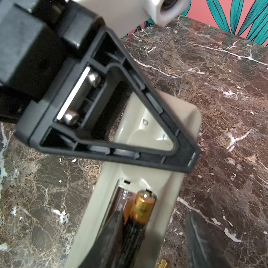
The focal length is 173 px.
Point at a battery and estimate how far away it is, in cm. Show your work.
Pixel: (140, 210)
Edge pixels: (133, 203), (152, 210)
Span in the image = sqrt((152 - 133)**2 + (210 - 203)**2) = 20 px
Physical span ~ 1.1 cm
Distance from the camera = focal length * physical span / span in the image = 173 * 1.1 / 20 = 9.5 cm
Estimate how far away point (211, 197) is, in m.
0.249
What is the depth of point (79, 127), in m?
0.088
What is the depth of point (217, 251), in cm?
6.4
